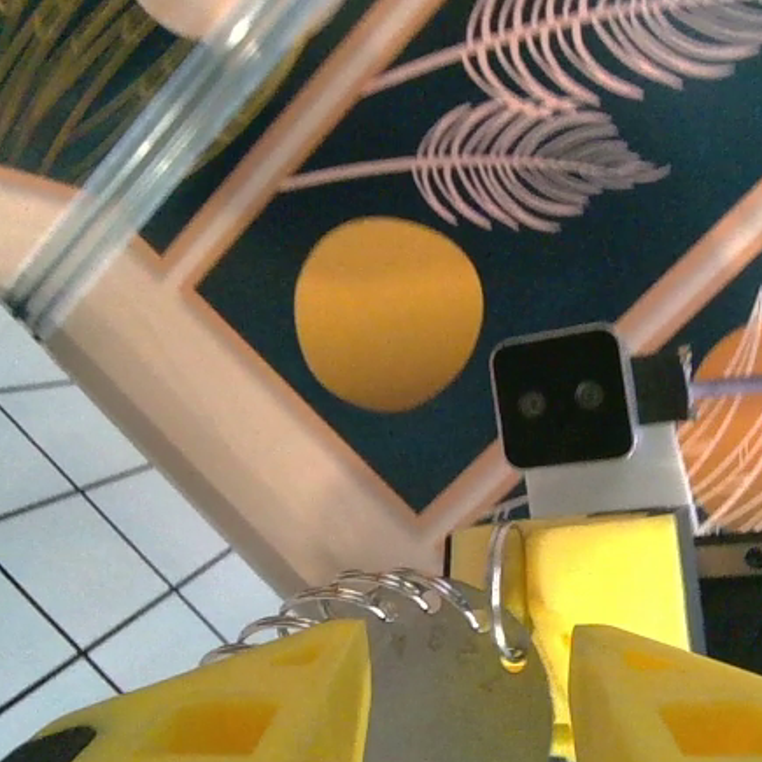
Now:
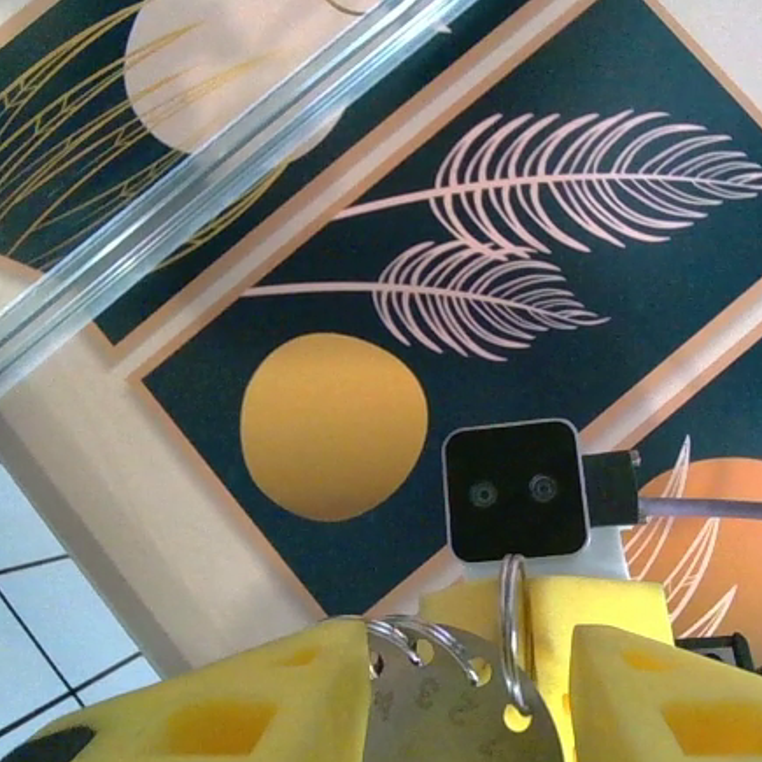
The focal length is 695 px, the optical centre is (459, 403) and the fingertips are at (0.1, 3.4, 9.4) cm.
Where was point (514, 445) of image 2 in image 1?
[558, 355]
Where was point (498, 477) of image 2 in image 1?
[545, 386]
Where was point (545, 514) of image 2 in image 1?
[592, 420]
